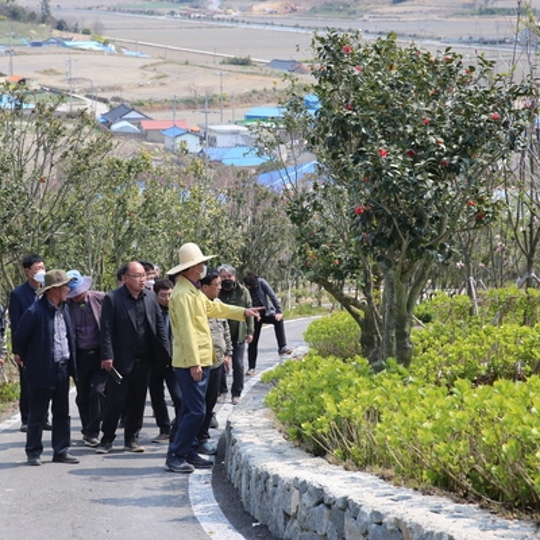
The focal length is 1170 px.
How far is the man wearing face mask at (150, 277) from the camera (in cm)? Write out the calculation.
Endpoints: (145, 260), (152, 290)
Real span: about 35.2 cm
Span in pixels = sqrt((152 - 145)^2 + (290 - 260)^2) = 31 px
Distance from the camera = focal length * real span / span in pixels = 1170 * 35.2 / 31 = 1328.5 cm
